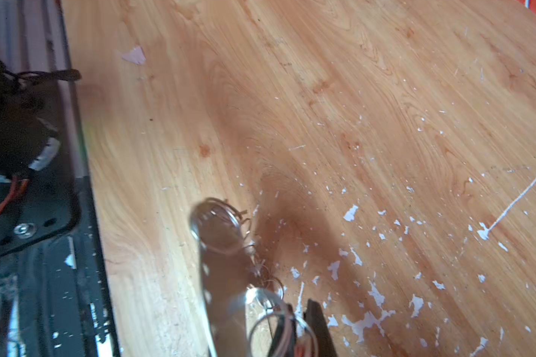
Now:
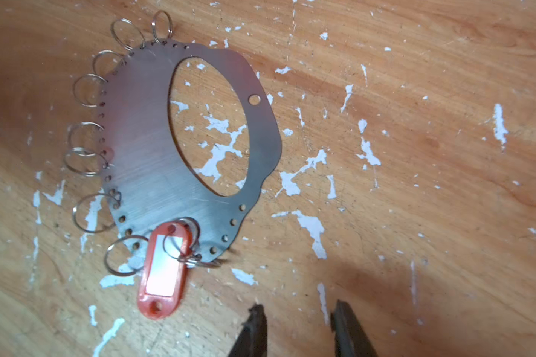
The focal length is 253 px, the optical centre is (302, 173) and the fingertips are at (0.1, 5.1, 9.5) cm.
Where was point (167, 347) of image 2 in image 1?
out of view
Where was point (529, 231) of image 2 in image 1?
out of view
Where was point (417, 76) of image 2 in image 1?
out of view
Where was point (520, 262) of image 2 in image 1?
out of view
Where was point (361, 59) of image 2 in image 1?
[502, 321]
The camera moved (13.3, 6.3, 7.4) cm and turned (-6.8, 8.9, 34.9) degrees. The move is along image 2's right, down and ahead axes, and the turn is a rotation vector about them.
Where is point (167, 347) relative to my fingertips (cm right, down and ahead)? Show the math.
Match in image 1: out of view, so can't triangulate
Estimated depth ≈ 13.6 cm
Right of the camera ≈ -7.3 cm
Down from the camera ≈ 8.7 cm
From the fingertips = (right, down, depth) - fingertips = (-7.3, 8.7, 13.6) - (0.1, 5.1, 9.5) = (-7.4, 3.6, 4.1) cm
Would the fingertips close on that exact spot? no
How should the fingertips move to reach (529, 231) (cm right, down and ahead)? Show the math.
Match in image 1: out of view, so can't triangulate
Estimated depth ≈ 14.7 cm
Right of the camera ≈ 13.2 cm
Down from the camera ≈ 3.2 cm
From the fingertips = (right, down, depth) - fingertips = (13.2, 3.2, 14.7) - (0.1, 5.1, 9.5) = (13.1, -1.9, 5.2) cm
Would the fingertips close on that exact spot? no
